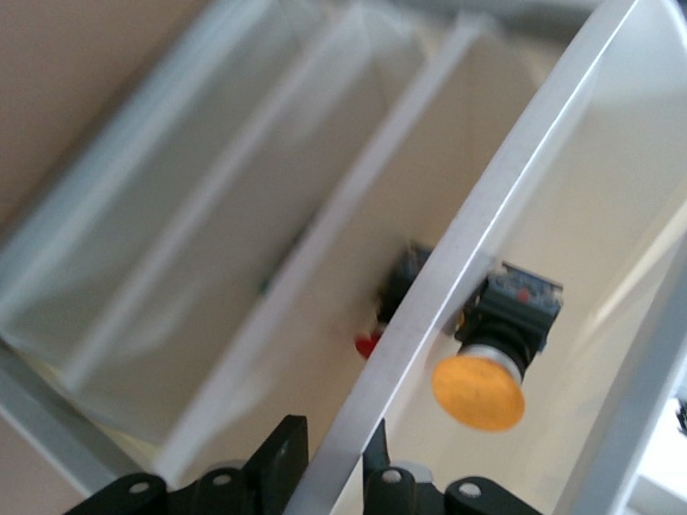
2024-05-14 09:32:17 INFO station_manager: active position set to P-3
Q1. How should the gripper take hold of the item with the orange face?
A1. Grip it gently around its black body and lift it straight up so it clears the compartment walls.

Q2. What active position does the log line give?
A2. P-3

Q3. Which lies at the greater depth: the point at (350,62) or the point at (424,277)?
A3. The point at (350,62), it's more distant.

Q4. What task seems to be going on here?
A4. Picking or sorting parts in a divided bin

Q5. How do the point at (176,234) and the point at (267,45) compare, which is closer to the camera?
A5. It looks like the point at (176,234) is nearer.

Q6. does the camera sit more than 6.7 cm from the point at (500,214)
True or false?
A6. True.

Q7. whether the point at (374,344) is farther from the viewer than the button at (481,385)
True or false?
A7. True.

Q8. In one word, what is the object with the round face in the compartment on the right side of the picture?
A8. Button

